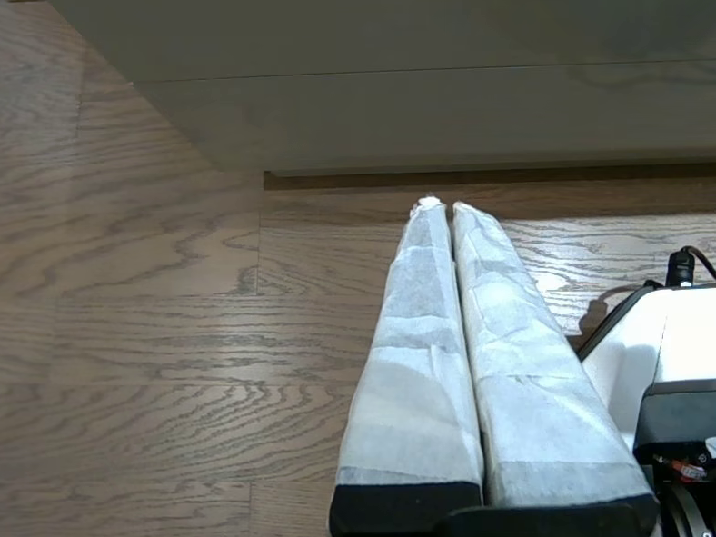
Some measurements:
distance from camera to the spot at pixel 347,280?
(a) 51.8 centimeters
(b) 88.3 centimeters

b

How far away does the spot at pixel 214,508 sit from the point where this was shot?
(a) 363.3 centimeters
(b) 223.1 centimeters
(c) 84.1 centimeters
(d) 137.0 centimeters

c

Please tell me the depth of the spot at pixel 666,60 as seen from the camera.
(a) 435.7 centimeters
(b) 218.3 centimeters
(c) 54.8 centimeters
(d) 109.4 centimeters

c

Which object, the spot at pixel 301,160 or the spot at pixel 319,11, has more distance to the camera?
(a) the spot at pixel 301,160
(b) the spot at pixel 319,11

a

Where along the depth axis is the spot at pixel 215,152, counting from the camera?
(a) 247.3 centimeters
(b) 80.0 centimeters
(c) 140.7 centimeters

b

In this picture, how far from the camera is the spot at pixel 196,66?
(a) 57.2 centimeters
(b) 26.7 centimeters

a

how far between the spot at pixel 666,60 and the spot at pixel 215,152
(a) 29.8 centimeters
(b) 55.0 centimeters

b

